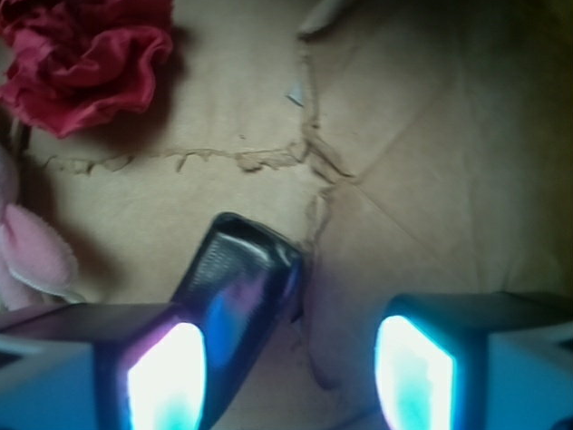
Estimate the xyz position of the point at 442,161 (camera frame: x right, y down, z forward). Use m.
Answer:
(0.053, -0.018, 0.101)

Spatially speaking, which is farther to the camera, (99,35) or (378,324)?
(378,324)

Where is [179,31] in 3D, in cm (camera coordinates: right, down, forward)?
(-3.8, -6.6, 10.3)

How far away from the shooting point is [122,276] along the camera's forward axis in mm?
104

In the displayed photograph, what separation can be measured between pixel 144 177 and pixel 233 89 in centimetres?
4.4

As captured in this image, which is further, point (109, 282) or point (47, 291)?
point (109, 282)

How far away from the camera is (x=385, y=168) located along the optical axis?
102 mm

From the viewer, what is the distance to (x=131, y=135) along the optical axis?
10.4 cm

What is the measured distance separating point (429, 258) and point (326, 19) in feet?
0.273

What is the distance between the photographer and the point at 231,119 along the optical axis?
0.340ft

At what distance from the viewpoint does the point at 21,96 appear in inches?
2.91

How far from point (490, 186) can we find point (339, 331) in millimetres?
70

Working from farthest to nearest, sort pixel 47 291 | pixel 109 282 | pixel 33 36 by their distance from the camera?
pixel 109 282 → pixel 47 291 → pixel 33 36

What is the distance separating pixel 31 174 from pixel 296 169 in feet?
0.326

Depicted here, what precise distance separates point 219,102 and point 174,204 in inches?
1.55

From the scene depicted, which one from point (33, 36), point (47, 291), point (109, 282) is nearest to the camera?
point (33, 36)

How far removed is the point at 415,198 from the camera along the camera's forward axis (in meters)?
0.102

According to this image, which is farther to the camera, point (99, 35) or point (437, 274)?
point (437, 274)

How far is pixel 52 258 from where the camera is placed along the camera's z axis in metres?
0.081

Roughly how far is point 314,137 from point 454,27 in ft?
0.201

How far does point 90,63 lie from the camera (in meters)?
0.072

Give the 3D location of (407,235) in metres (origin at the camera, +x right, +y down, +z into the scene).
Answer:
(0.041, 0.007, 0.102)

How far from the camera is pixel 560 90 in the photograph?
86 millimetres
